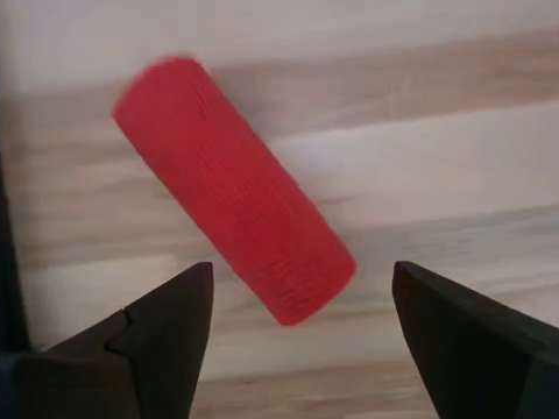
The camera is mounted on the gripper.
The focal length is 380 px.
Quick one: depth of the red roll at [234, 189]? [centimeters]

Approximately 12.6 centimeters.

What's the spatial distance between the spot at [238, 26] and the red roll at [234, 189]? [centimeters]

Approximately 7.7 centimeters.

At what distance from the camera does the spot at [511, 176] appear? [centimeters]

Approximately 15.9 centimeters.

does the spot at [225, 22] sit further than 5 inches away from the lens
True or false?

True.

